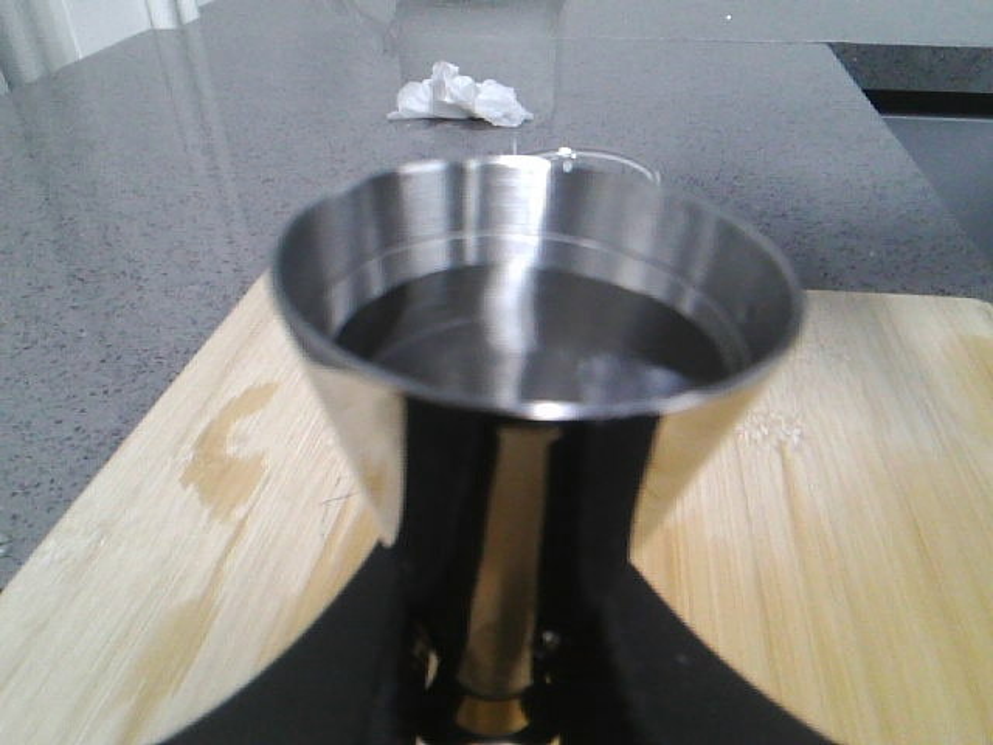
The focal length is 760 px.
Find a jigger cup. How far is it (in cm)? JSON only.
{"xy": [536, 340], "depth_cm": 9.2}
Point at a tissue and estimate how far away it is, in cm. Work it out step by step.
Position in the image: (450, 93)
Endpoints: (401, 88), (515, 96)
Size in the image = √((515 - 401)² + (96 - 88)²) = 114 px
True size ≈ 7.7 cm
Distance = focal length × true size / size in the image = 760 × 7.7 / 114 = 51.3 cm
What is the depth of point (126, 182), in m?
0.43
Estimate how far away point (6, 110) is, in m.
0.53
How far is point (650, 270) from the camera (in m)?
0.09
